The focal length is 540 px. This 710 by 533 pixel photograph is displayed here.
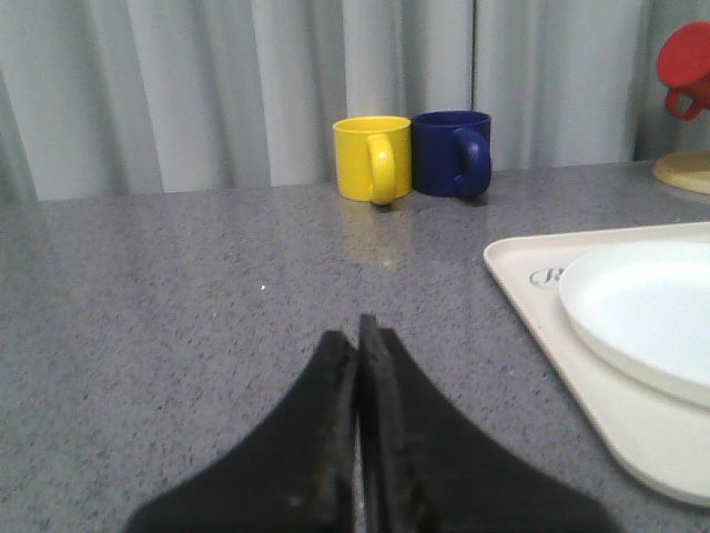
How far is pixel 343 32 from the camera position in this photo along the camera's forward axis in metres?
0.63

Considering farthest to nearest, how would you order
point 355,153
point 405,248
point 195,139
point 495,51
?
point 195,139, point 495,51, point 355,153, point 405,248

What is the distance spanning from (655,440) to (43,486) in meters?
0.29

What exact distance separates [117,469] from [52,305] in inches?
8.15

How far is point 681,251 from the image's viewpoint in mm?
406

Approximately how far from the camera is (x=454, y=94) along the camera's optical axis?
0.65m

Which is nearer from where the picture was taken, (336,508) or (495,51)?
(336,508)

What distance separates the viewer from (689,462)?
244 mm

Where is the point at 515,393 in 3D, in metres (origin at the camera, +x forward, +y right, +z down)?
(0.296, 0.086, 0.082)

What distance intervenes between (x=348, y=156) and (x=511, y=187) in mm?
191

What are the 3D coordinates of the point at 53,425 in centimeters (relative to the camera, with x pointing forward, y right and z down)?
(29.5, -16.3, 9.9)

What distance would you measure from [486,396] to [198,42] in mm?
522

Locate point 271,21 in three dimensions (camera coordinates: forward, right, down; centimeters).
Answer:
(61.0, -9.5, -24.5)

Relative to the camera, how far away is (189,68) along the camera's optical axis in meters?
0.64

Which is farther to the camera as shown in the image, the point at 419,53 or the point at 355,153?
the point at 419,53

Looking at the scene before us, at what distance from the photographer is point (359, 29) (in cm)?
61.6

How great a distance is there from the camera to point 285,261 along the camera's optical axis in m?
0.47

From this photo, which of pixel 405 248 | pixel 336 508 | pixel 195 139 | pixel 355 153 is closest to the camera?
pixel 336 508

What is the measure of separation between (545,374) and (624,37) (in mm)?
485

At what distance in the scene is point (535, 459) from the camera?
0.827ft

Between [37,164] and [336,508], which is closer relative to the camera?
[336,508]

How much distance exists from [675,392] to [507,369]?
0.08m

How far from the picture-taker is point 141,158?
694mm
